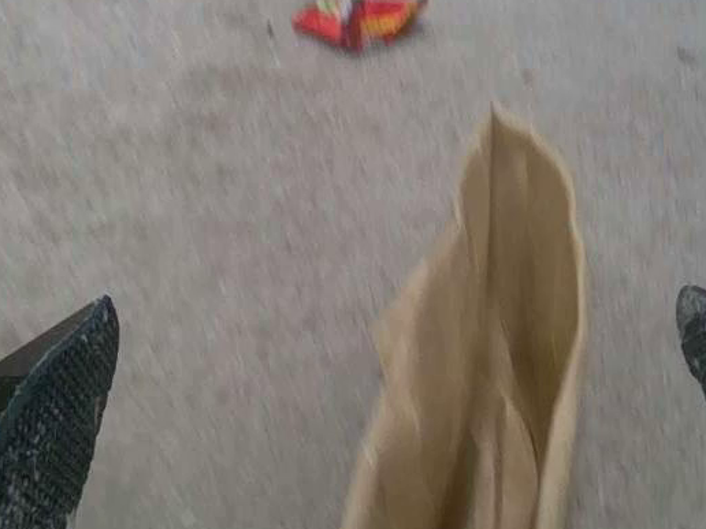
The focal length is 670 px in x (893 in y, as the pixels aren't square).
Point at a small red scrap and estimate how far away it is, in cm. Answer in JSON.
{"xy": [356, 19], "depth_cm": 38.3}
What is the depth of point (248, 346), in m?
0.263
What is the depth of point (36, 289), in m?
0.274
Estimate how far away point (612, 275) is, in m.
0.293
